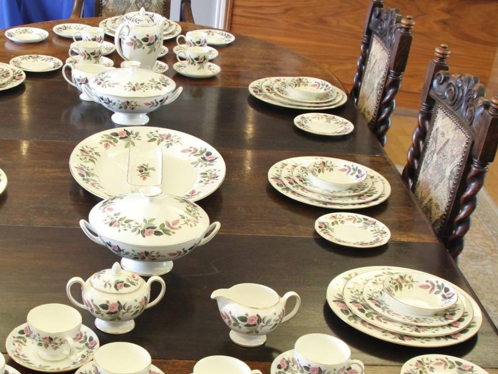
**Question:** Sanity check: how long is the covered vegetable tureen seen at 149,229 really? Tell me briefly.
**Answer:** Approximately 0.7 feet.

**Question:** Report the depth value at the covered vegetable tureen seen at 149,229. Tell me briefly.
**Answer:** 6.3 feet.

